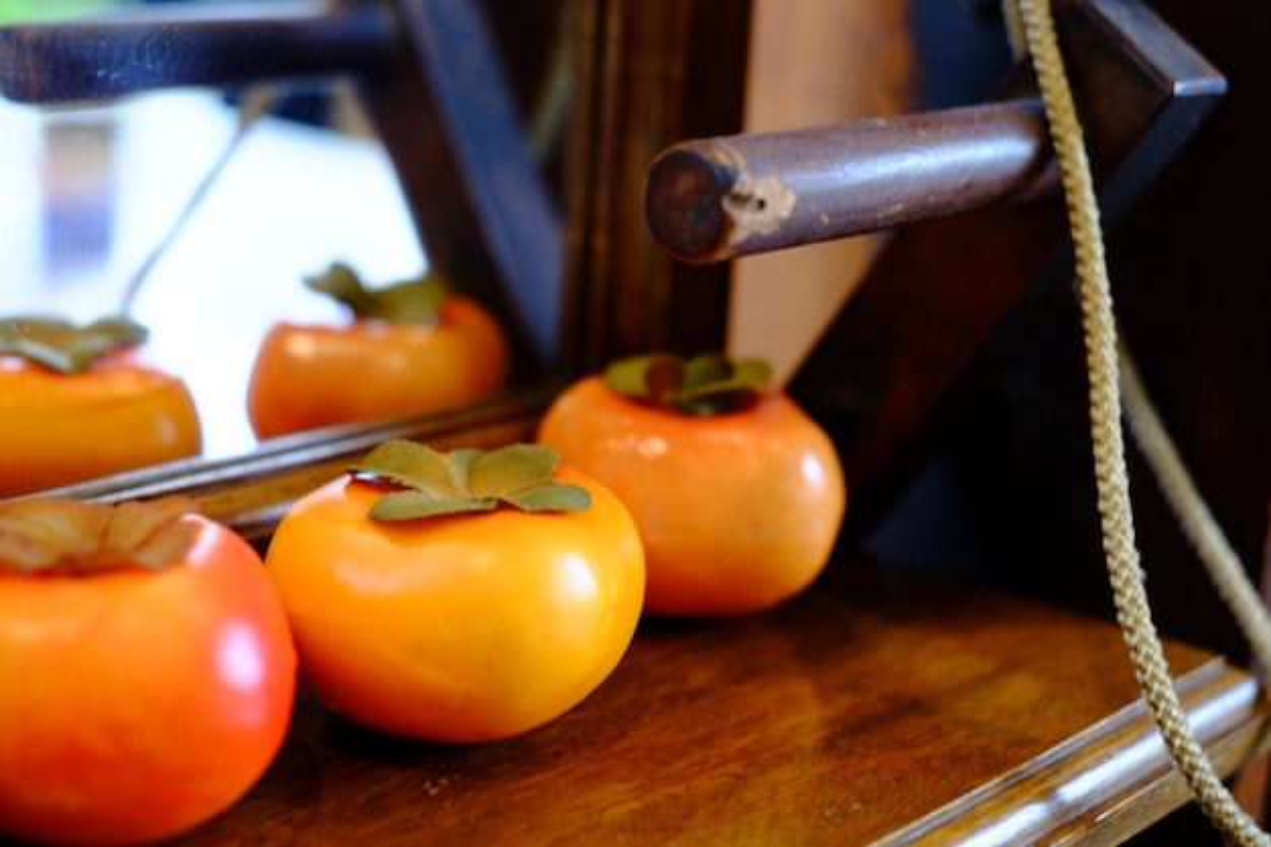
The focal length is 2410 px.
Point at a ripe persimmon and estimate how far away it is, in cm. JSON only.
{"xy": [705, 478], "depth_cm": 54.9}
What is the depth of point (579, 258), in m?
0.664
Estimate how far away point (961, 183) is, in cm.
51.5
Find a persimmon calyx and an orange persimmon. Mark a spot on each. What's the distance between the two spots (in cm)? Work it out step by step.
Persimmon calyx: pixel (465, 480), depth ≈ 50.2 cm
Orange persimmon: pixel (457, 588), depth ≈ 47.4 cm
Offset across the image ≈ 2.1 cm
Depth offset = 50.2 − 47.4 = 2.8 cm
Total distance = √(offset across the image² + depth offset²) = √(2.1² + 2.8²) = 3.5 cm
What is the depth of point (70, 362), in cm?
53.4
